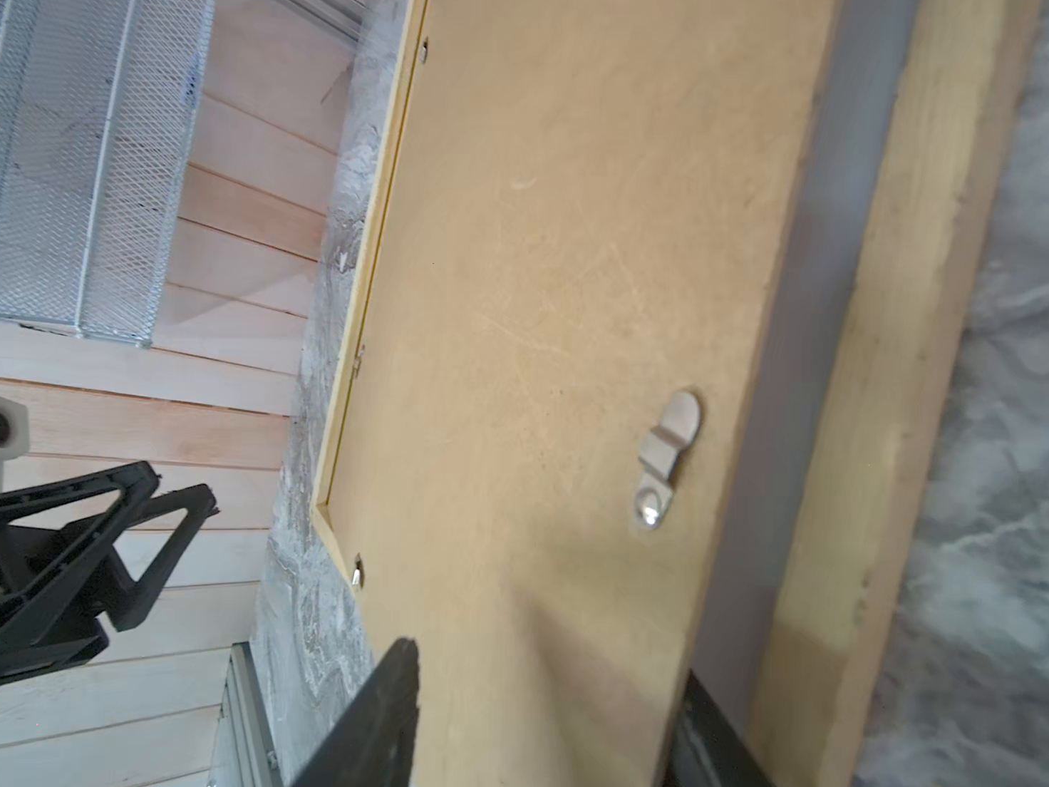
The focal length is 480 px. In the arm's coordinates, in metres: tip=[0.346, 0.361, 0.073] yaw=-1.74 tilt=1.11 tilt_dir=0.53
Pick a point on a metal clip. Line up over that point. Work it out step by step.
Metal clip: at (668, 439)
Going straight down, the gripper lands at: (554, 657)
Offset right in the image: about 0.034 m
Offset up in the image: about 0.037 m
Image right, in the arm's axes = (cos(yaw), sin(yaw)) = (cos(-1.74), sin(-1.74)) = (-0.168, -0.986)
Image up, in the arm's axes = (-sin(yaw), cos(yaw)) = (0.986, -0.168)
Move = offset right * image right + offset up * image up = 0.034 * (-0.168, -0.986) + 0.037 * (0.986, -0.168) = (0.031, -0.040) m
Goal = tip + move = (0.346, 0.361) + (0.031, -0.040) = (0.377, 0.321) m
Distance to move = sqrt(0.031^2 + (-0.040)^2) = 0.051 m
Lined up before moving (within 0.02 m)? 0.051 >= 0.02, so no
